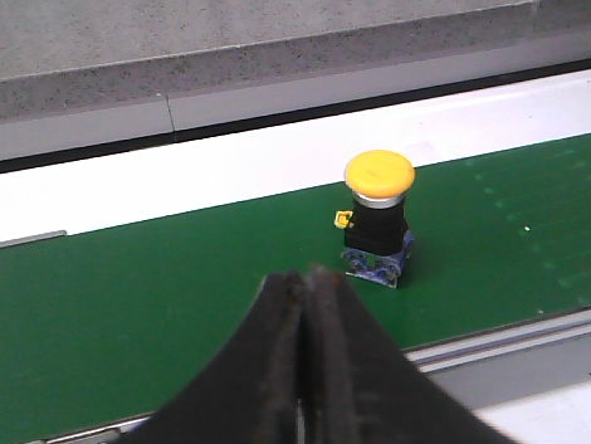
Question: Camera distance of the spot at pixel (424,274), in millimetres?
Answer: 365

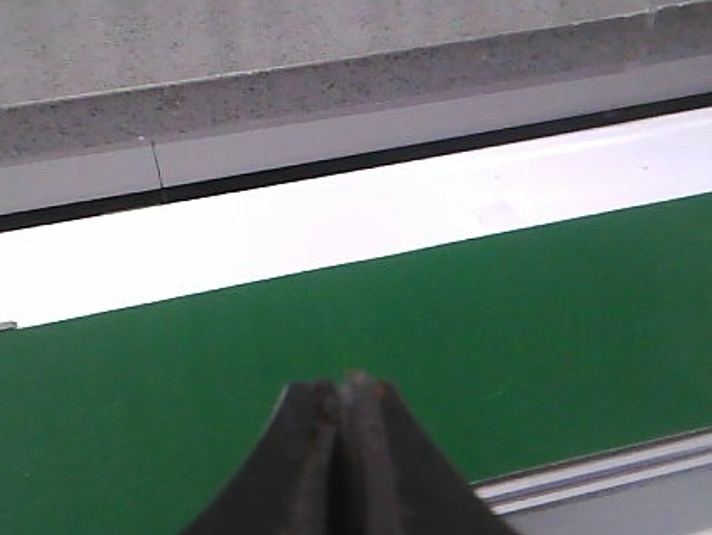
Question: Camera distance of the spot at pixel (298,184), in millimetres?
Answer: 631

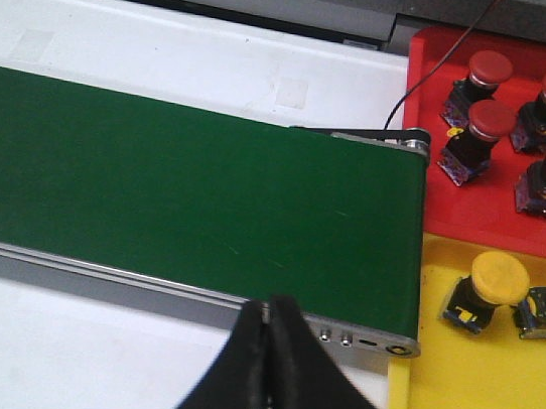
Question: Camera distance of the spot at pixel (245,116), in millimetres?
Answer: 493

